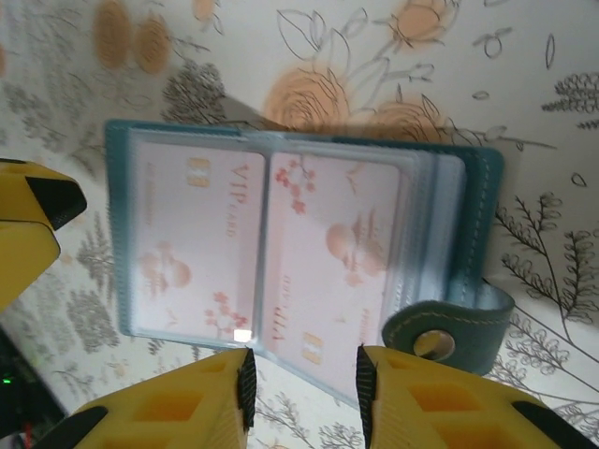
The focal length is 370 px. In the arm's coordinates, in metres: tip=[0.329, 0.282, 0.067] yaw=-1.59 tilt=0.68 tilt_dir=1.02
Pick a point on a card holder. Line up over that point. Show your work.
Card holder: at (391, 242)
Spot straight below the gripper: (372, 314)
Gap right in the image ≈ 0.006 m
Gap up in the image ≈ 0.026 m
Image right, in the arm's axes = (cos(yaw), sin(yaw)) = (cos(-1.59), sin(-1.59)) = (-0.019, -1.000)
Image up, in the arm's axes = (-sin(yaw), cos(yaw)) = (1.000, -0.019)
Move = gap right × image right + gap up × image up = 0.006 × (-0.019, -1.000) + 0.026 × (1.000, -0.019) = (0.026, -0.006) m
New position = tip + move = (0.329, 0.282) + (0.026, -0.006) = (0.355, 0.276) m
Distance to move = √(0.026² + (-0.006)²) = 0.027 m
Lined up already (within 0.02 m)? 0.027 ≥ 0.02, so no
